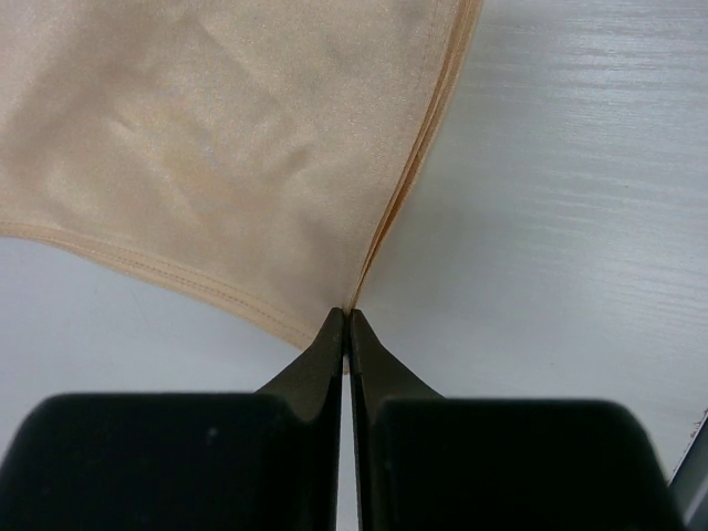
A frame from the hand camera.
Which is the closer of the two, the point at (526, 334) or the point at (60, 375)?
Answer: point at (526, 334)
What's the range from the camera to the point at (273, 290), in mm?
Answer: 188
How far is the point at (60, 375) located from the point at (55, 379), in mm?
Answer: 7
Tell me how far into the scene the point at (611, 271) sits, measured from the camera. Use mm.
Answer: 145
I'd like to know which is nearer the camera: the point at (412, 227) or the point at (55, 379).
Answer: point at (412, 227)
